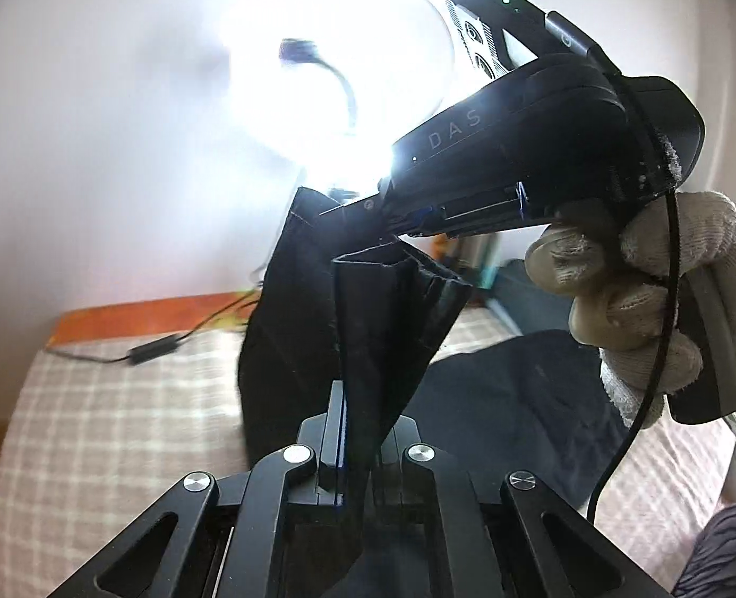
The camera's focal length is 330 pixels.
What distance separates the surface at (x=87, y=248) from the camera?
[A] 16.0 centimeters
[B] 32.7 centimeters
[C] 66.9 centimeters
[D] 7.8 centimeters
[B] 32.7 centimeters

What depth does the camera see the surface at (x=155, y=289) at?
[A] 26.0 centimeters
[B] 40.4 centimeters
[B] 40.4 centimeters

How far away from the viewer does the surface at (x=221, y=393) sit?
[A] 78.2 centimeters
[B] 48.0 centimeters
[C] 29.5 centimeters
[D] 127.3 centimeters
[C] 29.5 centimeters

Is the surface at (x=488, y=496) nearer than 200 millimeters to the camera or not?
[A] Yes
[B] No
[A] Yes

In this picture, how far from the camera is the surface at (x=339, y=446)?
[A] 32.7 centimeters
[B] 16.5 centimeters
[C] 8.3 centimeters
[C] 8.3 centimeters

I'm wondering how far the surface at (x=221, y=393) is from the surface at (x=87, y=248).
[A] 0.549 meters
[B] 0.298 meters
[B] 0.298 meters

